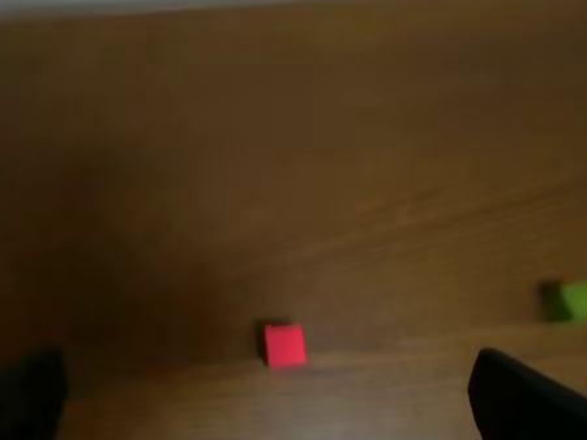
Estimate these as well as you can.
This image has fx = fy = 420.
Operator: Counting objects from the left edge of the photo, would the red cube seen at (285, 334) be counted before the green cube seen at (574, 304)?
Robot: yes
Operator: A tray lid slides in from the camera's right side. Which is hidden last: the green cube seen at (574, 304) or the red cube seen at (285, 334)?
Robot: the red cube
